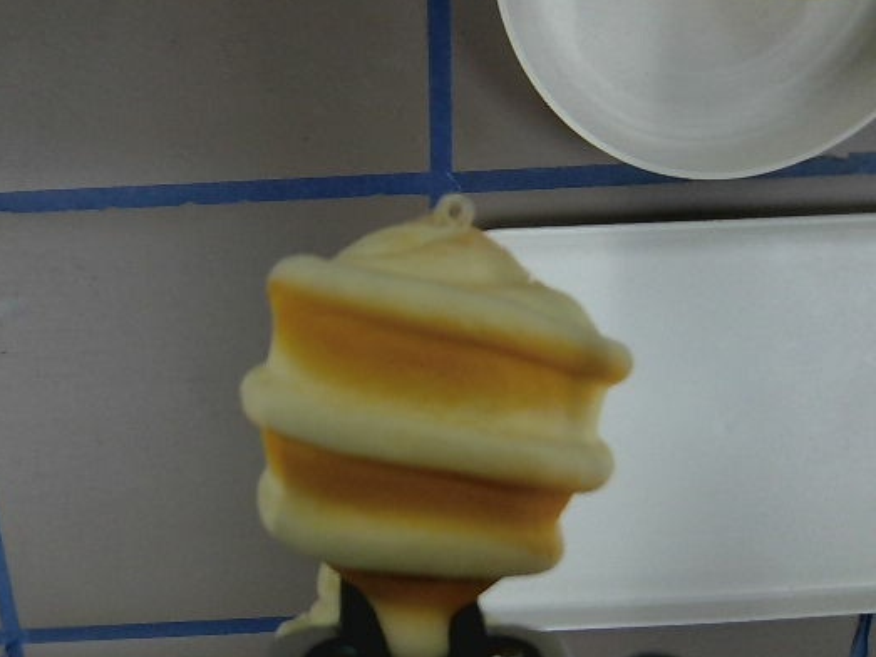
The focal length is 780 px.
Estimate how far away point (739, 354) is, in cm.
38.5
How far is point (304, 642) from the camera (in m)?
0.13
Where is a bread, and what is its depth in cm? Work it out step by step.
Pixel: (432, 416)
Endpoints: (240, 390), (611, 471)
Span in the image = sqrt((611 - 240)^2 + (471 - 390)^2) = 380 px
Real span: about 6.1 cm
Distance = focal length * real span / span in the image = 780 * 6.1 / 380 = 12.5 cm
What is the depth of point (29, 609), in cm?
42.6
